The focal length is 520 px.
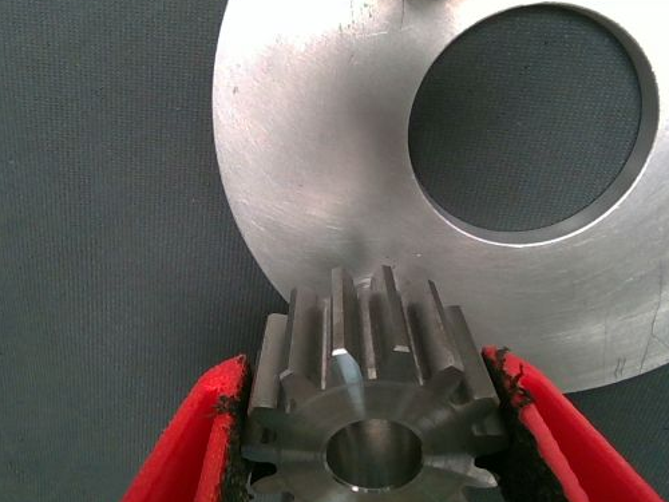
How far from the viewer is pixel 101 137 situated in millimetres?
125

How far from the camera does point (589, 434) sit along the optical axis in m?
0.070

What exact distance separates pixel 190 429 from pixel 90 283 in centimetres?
8.6

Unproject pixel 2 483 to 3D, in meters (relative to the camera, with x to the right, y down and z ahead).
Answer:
(-0.117, 0.082, 0.177)

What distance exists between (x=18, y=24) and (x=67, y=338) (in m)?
0.086

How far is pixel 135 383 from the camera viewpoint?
0.506ft

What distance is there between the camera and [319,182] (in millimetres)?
116

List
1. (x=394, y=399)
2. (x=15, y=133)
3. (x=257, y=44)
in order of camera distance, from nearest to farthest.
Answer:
(x=394, y=399), (x=257, y=44), (x=15, y=133)

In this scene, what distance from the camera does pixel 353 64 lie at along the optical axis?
105 millimetres

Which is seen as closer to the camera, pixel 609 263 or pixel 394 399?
pixel 394 399

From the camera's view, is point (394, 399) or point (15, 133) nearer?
point (394, 399)

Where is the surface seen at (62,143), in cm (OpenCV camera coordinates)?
(-6.8, -2.7, 12.7)

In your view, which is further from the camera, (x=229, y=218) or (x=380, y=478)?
(x=229, y=218)

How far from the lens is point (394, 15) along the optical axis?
0.101 meters

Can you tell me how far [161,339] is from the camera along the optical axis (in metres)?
0.147

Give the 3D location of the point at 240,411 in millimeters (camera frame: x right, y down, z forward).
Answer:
(-14, 25, 79)

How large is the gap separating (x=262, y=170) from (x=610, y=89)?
7.6 centimetres

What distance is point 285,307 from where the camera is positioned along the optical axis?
0.138 metres

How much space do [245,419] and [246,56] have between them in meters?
0.072

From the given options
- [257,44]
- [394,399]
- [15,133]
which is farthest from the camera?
[15,133]

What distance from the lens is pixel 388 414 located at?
0.077 meters

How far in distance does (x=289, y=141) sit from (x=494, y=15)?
0.049 m

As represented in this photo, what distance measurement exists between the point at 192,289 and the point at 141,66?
0.058 m
